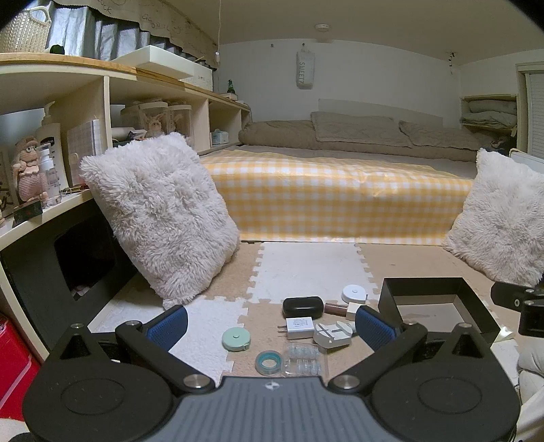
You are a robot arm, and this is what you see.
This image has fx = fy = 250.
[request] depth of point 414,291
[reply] 46 centimetres
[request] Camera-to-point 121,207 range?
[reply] 40 centimetres
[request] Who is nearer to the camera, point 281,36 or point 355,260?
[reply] point 355,260
